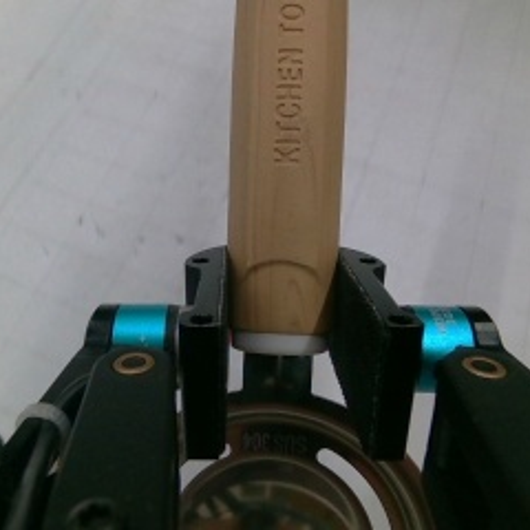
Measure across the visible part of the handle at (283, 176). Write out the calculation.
Real size ≈ 1.9 cm
Edges: (231, 175), (341, 178)
Size in the image = √((341 - 231)² + (178 - 175)²) = 110 px
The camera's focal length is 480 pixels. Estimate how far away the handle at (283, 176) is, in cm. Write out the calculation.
Depth = focal length × real size / size in the image = 480 × 1.9 / 110 = 8.3 cm
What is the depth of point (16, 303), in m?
0.167
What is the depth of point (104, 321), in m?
0.083
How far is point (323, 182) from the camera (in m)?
0.081
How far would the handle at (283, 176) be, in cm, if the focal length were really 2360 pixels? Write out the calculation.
Depth = focal length × real size / size in the image = 2360 × 1.9 / 110 = 40.8 cm
